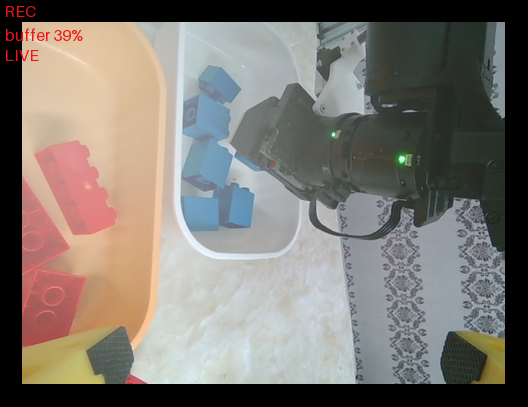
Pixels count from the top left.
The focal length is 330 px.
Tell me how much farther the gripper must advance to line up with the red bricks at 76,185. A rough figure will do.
~6 inches
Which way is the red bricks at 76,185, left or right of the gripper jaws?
left
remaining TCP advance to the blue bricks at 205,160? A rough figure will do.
~9 inches
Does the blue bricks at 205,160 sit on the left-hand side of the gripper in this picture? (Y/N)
Y
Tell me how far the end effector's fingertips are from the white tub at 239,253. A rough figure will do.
~8 inches
